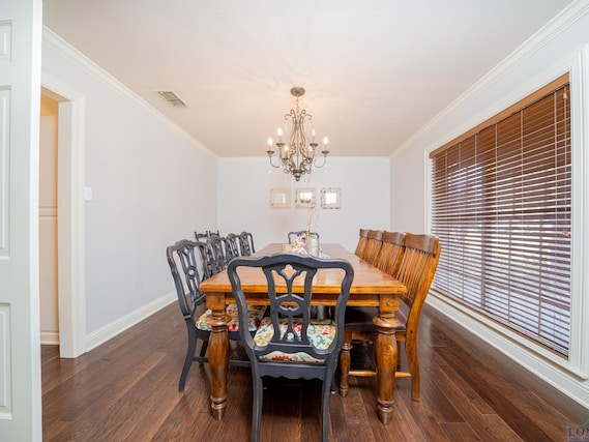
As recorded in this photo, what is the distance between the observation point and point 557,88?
1.63 meters

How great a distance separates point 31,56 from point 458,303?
370 cm

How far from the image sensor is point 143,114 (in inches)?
119

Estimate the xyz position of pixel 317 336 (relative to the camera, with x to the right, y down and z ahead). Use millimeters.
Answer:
(123, 599, 1338)

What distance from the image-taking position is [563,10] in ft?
5.05

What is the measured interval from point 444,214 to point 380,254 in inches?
51.7

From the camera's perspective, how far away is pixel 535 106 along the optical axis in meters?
1.83

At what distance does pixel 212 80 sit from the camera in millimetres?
2428

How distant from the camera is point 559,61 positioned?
5.33ft

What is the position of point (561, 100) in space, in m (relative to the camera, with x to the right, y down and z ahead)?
(1.77, -0.79, 1.63)

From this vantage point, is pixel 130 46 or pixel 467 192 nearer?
pixel 130 46

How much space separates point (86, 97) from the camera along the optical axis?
7.49 ft

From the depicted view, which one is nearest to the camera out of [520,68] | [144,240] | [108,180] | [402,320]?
[402,320]

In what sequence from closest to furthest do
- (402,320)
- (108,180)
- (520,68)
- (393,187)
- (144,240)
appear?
(402,320)
(520,68)
(108,180)
(144,240)
(393,187)

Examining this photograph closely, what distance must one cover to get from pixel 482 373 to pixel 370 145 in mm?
3583

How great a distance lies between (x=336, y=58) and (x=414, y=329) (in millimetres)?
2056

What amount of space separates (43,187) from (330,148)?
3.76 meters

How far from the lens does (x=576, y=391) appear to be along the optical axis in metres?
1.48

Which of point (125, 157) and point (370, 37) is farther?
point (125, 157)

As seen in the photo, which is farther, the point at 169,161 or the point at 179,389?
the point at 169,161

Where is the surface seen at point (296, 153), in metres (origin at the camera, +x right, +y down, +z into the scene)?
(0.03, -0.73, 2.79)

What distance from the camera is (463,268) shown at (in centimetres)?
272

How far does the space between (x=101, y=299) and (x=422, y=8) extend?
3319 mm
